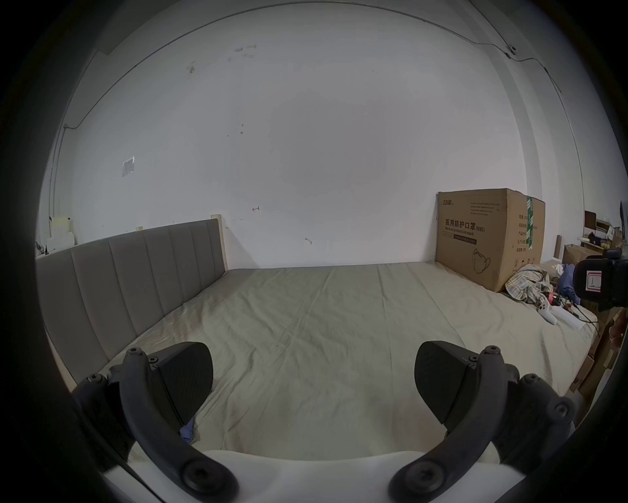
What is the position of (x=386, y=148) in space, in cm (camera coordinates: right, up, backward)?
(46.5, 67.0, -102.8)

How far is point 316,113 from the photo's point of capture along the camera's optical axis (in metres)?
0.984

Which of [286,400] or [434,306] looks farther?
[434,306]

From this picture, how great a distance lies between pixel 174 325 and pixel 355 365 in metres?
0.612

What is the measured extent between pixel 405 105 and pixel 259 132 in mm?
1034

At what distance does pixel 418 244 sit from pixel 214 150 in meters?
1.576

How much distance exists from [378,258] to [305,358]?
3.043ft

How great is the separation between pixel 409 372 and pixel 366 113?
1353mm

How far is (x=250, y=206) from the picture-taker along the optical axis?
1.137m

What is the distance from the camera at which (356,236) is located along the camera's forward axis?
116.4 centimetres

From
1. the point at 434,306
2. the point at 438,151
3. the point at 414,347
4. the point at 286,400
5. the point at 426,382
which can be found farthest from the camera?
the point at 438,151

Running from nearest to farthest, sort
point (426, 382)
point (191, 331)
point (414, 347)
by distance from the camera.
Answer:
1. point (426, 382)
2. point (414, 347)
3. point (191, 331)

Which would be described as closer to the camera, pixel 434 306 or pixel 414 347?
pixel 414 347

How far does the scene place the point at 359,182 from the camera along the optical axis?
3.576 feet

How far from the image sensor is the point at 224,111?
3.201 feet

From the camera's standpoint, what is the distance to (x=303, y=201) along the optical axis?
112.4 cm

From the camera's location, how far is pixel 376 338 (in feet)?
1.546

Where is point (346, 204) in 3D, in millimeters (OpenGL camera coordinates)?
(202, 297, -1122)

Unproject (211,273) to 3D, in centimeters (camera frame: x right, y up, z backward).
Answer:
(-60.2, -12.3, -97.1)

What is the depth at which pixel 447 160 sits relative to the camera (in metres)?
1.013

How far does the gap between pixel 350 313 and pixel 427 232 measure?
0.929 m

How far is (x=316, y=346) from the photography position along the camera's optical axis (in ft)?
1.498
